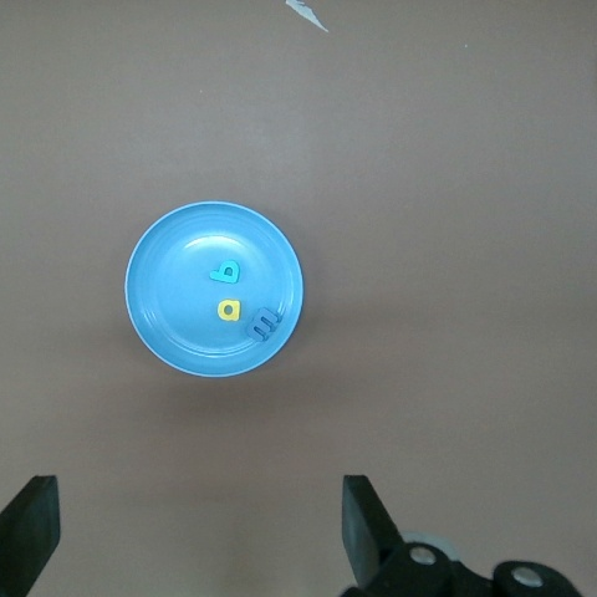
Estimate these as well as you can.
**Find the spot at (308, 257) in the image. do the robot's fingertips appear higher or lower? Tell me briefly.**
The robot's fingertips are lower in the image.

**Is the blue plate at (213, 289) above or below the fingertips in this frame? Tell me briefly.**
The blue plate at (213, 289) appears above the fingertips in the frame.

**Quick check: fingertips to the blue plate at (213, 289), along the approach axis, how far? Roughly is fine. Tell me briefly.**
394 mm along the approach axis.

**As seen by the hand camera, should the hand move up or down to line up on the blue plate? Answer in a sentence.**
Move the hand up.

